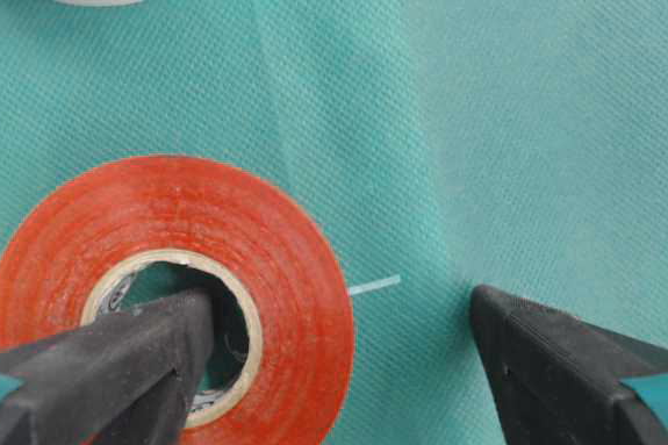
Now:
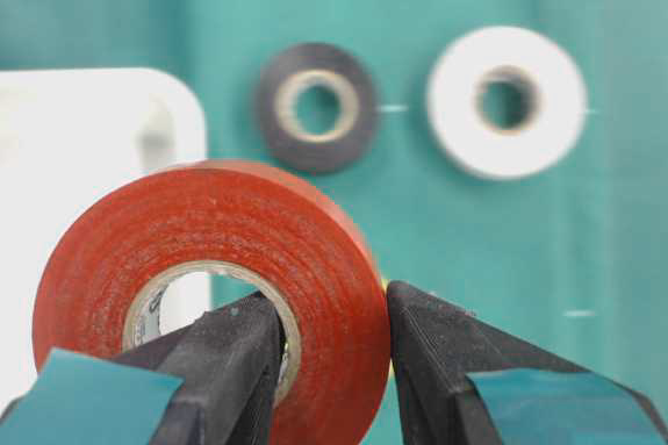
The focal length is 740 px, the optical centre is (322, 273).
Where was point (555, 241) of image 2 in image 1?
[293, 121]
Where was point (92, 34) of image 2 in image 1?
out of view
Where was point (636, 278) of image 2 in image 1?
[503, 169]
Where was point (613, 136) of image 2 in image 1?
out of view
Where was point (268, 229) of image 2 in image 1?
moved
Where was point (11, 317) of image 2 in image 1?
out of view
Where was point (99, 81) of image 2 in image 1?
out of view
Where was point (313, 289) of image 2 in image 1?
moved
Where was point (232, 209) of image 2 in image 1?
moved
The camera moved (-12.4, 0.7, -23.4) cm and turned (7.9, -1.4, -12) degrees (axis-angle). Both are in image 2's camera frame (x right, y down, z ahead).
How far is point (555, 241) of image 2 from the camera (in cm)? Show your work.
In image 1: (293, 121)
Lens distortion: small
Without the rotation = (293, 121) rotated by (-7.9, 1.4, 12) degrees = (332, 224)
Disparity in x = 332 − 555 = -223 px
Pixels from centre = 332 − 322 = 10 px
Depth = (focal length × move right − pixels from centre × move ahead) / disparity = (740 × (-12.4) − 10 × (-23.4)) / (-223) = (-9176 − (-234)) / (-223) = -8942 / (-223) = 40.1 cm
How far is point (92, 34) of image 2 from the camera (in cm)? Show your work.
In image 1: out of view, so can't triangulate
Estimated depth ≈ 41.0 cm
